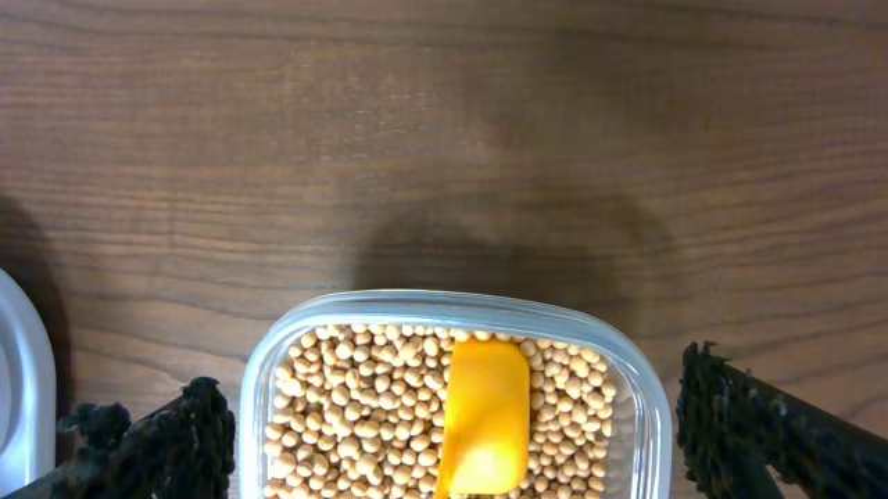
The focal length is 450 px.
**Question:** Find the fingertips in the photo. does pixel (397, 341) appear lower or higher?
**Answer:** Pixel (397, 341) is higher in the photo.

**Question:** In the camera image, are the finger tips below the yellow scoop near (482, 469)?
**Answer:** No.

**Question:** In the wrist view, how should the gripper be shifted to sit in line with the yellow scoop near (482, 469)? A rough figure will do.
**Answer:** 1 inch right, then 3 inches down.

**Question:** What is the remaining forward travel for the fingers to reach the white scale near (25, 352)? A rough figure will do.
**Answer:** Approximately 5 inches.

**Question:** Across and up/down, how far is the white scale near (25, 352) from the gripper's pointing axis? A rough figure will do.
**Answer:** The gripper should go 9 inches left and 3 inches down.

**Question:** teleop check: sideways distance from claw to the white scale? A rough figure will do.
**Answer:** 9 inches left.

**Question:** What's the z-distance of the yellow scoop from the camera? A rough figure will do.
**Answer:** Approximately 6 inches.

